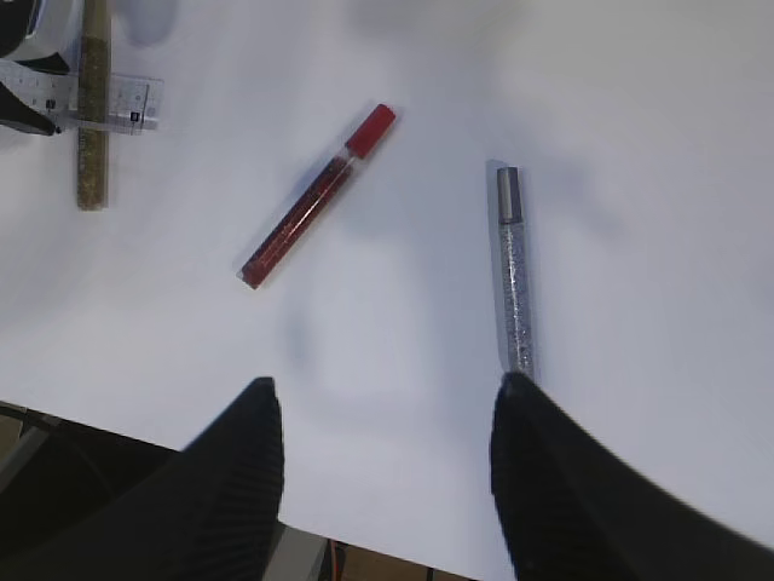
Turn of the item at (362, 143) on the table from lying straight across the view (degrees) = 50
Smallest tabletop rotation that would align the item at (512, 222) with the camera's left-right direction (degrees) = 86
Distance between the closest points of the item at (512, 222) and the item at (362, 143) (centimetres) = 7
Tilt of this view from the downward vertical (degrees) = 2
